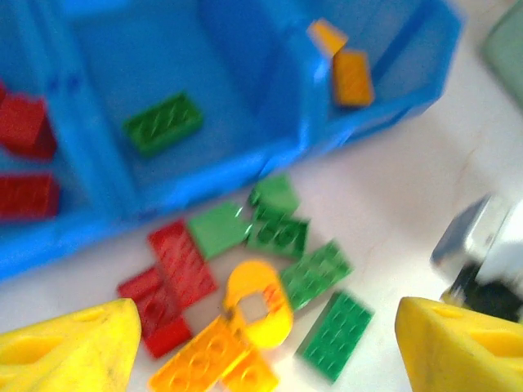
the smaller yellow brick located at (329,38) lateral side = right
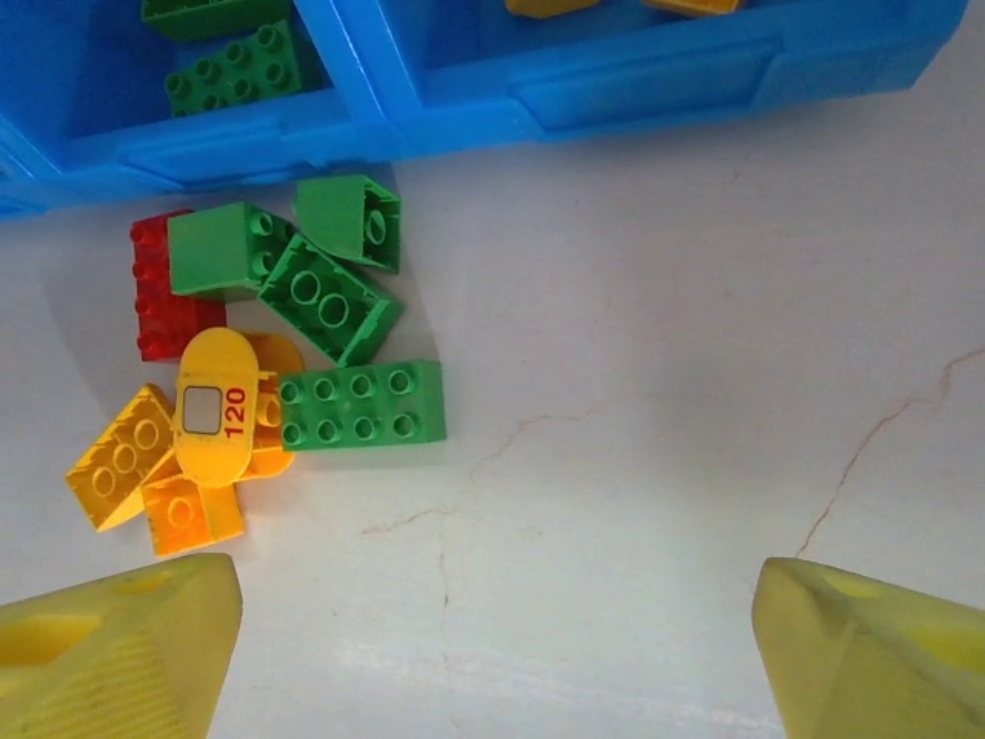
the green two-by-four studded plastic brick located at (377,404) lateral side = left
